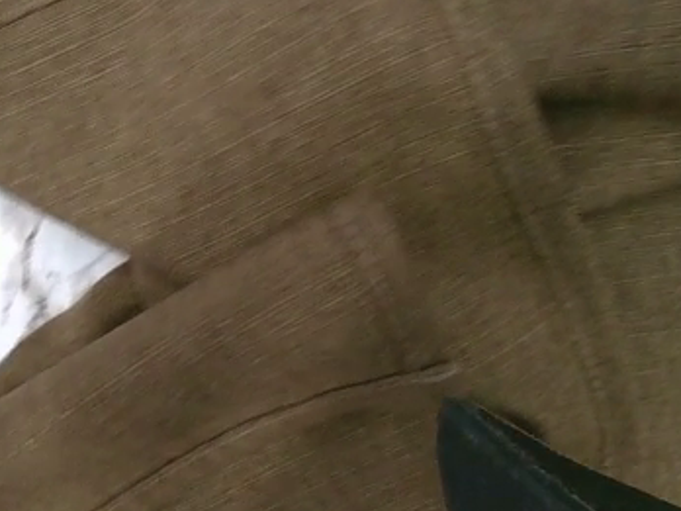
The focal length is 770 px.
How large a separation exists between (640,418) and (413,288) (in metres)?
0.090

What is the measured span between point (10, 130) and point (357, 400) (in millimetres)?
104

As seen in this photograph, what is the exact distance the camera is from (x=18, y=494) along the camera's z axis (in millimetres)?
170

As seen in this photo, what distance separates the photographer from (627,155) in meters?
0.177

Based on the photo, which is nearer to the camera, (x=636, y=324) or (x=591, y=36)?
(x=591, y=36)

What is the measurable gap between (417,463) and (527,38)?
93 mm

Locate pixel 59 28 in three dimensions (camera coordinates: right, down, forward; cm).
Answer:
(-6.6, -5.3, 17.6)

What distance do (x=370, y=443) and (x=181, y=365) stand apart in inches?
1.88

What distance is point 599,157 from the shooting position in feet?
0.576

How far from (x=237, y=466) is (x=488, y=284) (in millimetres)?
71

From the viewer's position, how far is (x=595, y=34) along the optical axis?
161 mm

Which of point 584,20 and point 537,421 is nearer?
point 584,20

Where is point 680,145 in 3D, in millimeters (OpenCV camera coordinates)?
(73, -23, 178)

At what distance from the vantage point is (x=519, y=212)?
0.564 feet

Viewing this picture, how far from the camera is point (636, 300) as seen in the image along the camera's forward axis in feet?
0.662

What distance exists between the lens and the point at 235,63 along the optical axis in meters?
0.172

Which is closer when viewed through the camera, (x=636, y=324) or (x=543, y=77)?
(x=543, y=77)

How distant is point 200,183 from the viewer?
0.174 meters

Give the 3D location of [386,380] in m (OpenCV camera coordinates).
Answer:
(0.009, 0.026, 0.157)

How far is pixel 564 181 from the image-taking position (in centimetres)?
17.6

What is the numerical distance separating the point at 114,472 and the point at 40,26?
4.17 inches
